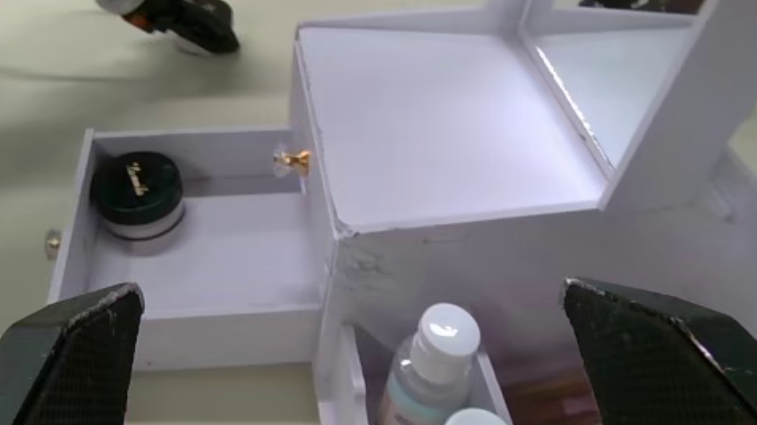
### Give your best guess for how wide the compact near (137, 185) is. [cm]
5.1 centimetres

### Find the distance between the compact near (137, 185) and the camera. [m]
0.370 metres

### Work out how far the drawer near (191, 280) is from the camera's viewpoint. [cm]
36.7 centimetres

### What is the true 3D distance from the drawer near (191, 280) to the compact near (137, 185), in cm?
6.5 centimetres

